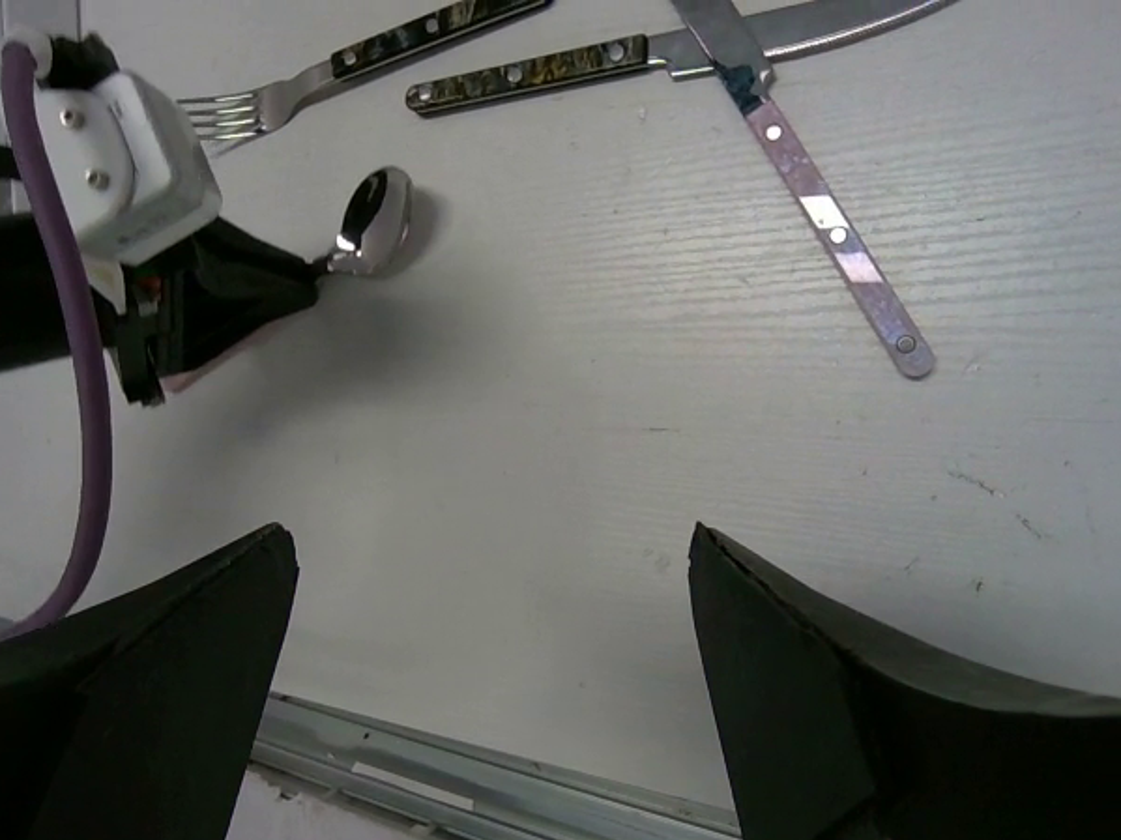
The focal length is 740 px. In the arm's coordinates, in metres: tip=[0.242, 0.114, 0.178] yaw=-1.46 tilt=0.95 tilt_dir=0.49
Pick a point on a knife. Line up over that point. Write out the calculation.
Knife: at (790, 32)
Spot straight below the gripper: (698, 490)
Offset right in the image ≈ 0.033 m
Offset up in the image ≈ 0.173 m
Image right, in the arm's axes = (cos(yaw), sin(yaw)) = (cos(-1.46), sin(-1.46)) = (0.111, -0.994)
Image up, in the arm's axes = (-sin(yaw), cos(yaw)) = (0.994, 0.111)
Move = offset right × image right + offset up × image up = 0.033 × (0.111, -0.994) + 0.173 × (0.994, 0.111) = (0.176, -0.014) m
Goal = tip + move = (0.242, 0.114) + (0.176, -0.014) = (0.418, 0.100) m
Distance to move = √(0.176² + (-0.014)²) = 0.177 m
Lined up before the move (within 0.02 m)? 0.177 ≥ 0.02, so no
